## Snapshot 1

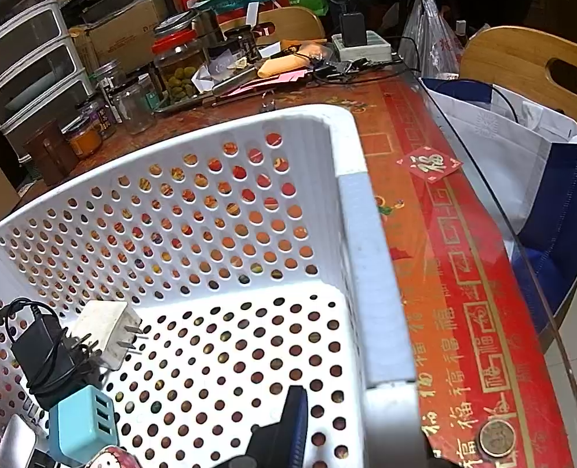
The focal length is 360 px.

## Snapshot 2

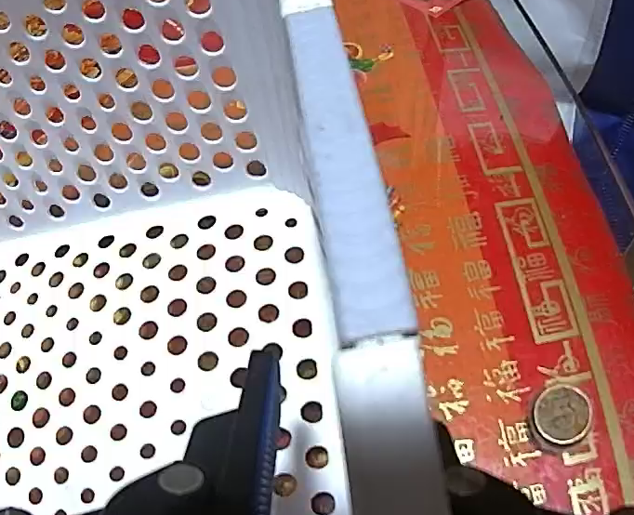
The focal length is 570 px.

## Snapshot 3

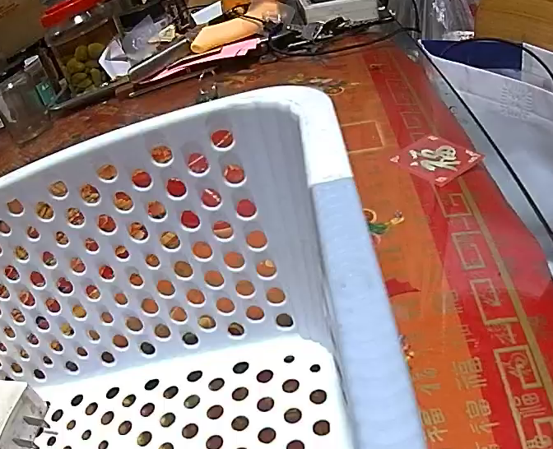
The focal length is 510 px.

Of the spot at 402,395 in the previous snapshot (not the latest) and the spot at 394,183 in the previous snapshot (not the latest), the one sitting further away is the spot at 394,183 in the previous snapshot (not the latest).
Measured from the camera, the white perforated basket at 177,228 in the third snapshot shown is 8.0 in away.
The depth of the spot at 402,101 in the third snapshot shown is 17.4 in.
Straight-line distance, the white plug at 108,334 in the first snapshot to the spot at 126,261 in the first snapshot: 2.1 in.
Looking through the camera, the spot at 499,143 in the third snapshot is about 18.8 in away.
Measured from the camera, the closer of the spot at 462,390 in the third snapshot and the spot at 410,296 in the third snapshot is the spot at 462,390 in the third snapshot.
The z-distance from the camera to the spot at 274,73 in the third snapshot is 22.0 in.
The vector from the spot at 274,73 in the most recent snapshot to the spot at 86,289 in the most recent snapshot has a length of 15.8 in.
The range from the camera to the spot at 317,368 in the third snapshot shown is 8.7 in.
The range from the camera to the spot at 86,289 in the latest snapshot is 8.7 in.
